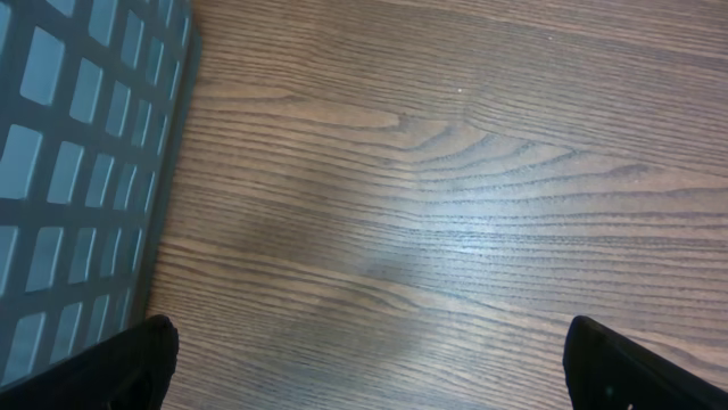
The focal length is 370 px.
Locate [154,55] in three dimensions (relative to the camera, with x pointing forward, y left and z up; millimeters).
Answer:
(209, 121, 86)

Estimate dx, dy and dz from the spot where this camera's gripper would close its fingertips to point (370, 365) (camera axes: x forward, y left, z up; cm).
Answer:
(16.9, -0.4, -8.0)

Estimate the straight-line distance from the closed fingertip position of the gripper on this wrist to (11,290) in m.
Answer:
0.14

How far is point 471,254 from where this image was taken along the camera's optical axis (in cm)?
27.0

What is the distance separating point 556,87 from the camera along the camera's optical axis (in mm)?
282

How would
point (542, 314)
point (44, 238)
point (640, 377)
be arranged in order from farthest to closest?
1. point (542, 314)
2. point (44, 238)
3. point (640, 377)

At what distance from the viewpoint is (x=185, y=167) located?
0.922ft

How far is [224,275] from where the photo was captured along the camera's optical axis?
0.27 m

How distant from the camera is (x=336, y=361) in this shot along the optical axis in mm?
265

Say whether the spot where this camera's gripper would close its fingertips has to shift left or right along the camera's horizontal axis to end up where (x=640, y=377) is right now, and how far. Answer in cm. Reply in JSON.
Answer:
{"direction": "right", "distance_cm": 5.0}

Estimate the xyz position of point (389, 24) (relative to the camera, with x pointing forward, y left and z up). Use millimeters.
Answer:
(290, -18, 143)

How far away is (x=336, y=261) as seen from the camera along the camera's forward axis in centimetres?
27.2

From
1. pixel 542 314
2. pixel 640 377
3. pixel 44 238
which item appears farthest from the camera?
pixel 542 314

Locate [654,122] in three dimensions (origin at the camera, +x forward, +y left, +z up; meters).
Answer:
(0.278, -0.219, 0.064)

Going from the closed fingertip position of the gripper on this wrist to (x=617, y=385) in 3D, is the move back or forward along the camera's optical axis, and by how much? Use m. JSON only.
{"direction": "back", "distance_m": 0.026}

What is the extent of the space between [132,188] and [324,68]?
0.16m

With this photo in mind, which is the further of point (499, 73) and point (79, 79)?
point (499, 73)

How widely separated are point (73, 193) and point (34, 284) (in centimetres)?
4.0

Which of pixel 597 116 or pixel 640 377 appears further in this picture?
pixel 597 116

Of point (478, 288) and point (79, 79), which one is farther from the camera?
point (478, 288)

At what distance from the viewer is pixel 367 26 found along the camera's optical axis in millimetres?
290

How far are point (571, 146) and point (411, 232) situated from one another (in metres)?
0.14

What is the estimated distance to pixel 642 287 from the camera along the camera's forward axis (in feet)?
0.87

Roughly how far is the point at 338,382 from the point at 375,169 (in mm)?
156

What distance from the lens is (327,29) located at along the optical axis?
29.1 centimetres

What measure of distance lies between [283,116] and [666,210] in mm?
295

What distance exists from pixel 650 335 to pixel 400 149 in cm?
22.4
